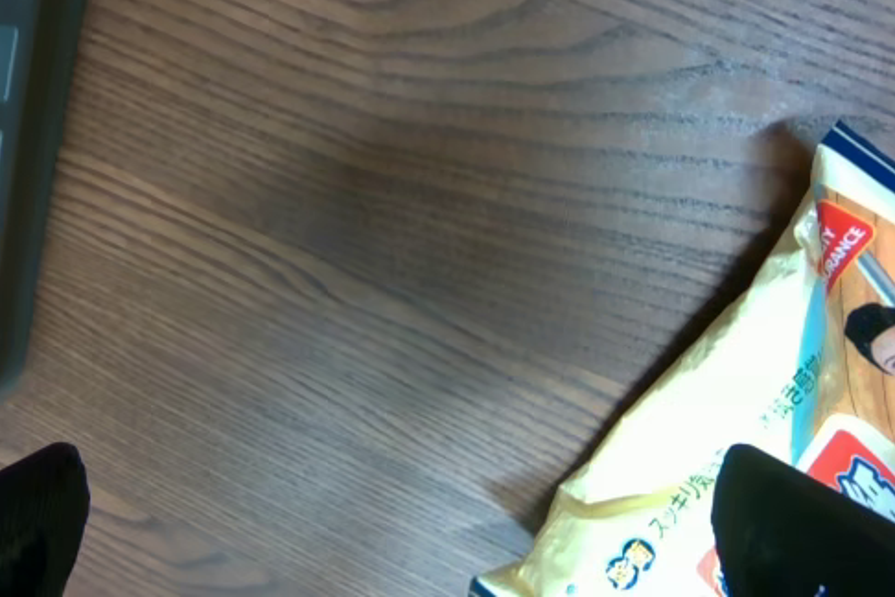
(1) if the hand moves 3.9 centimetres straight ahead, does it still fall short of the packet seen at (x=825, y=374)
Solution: Yes
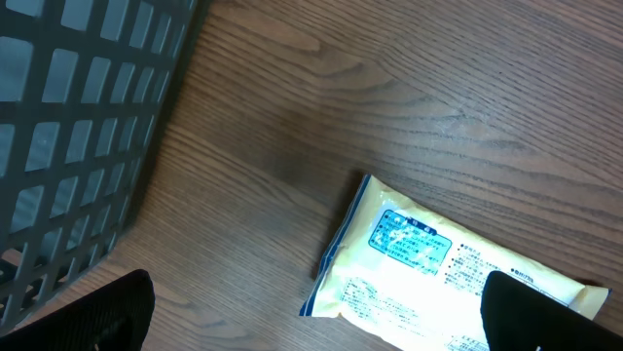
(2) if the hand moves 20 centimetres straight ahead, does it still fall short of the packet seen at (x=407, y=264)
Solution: No
